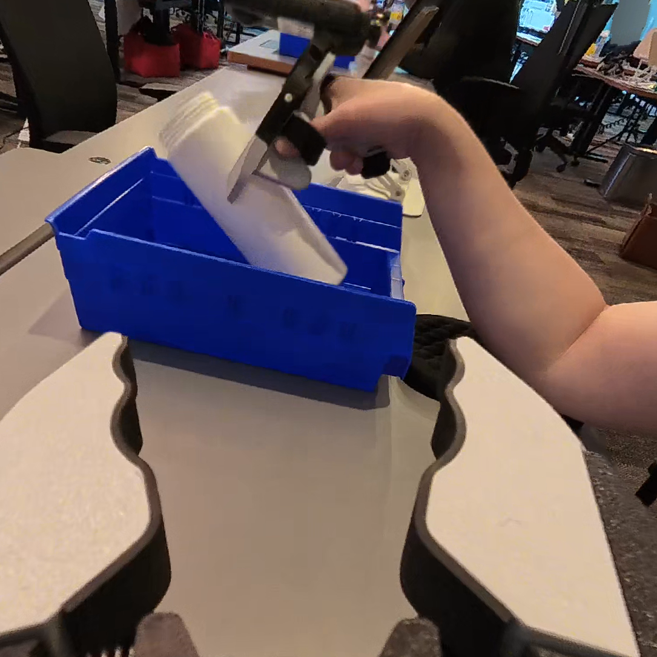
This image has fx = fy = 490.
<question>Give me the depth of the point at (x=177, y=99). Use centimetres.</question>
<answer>125.7 centimetres</answer>
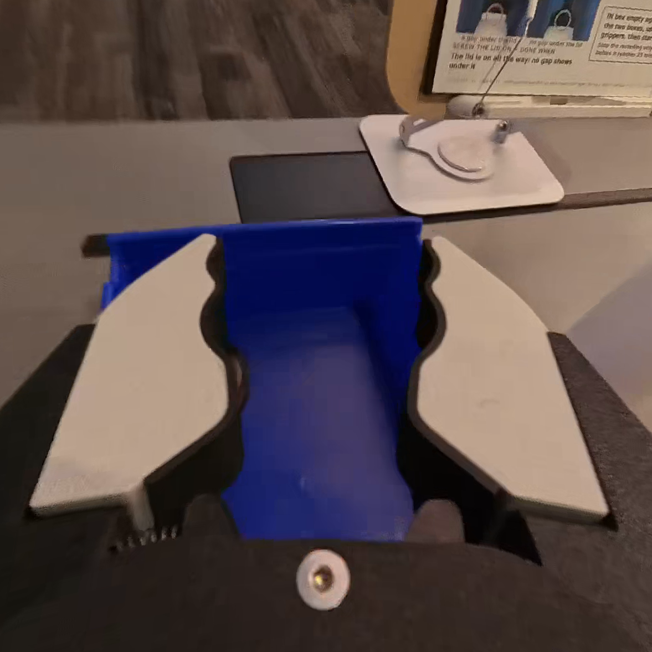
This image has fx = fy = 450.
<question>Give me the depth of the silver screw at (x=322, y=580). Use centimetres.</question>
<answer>5.7 centimetres</answer>
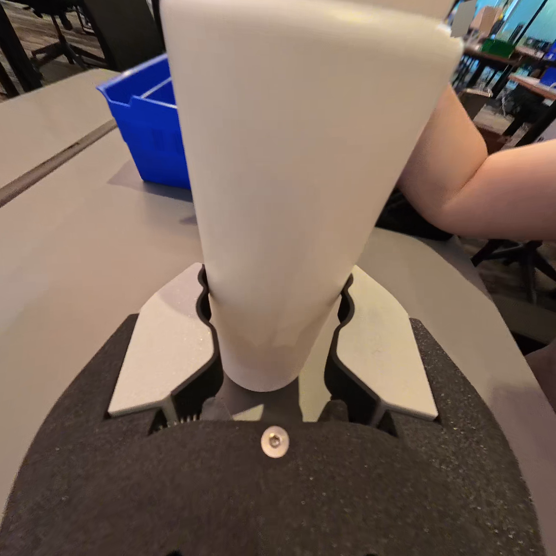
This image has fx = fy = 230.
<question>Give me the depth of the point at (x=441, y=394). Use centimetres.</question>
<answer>6.3 centimetres</answer>
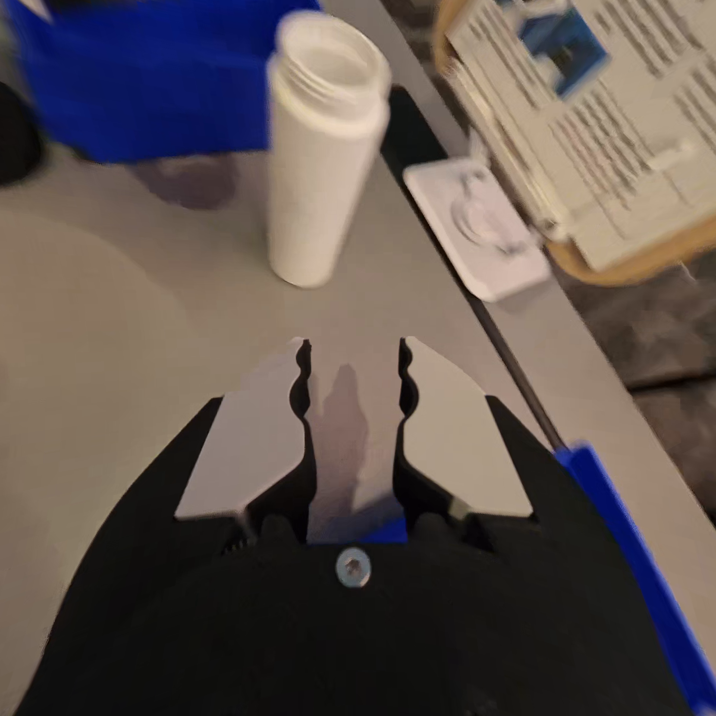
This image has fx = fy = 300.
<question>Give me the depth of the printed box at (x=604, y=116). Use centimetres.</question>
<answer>24.9 centimetres</answer>
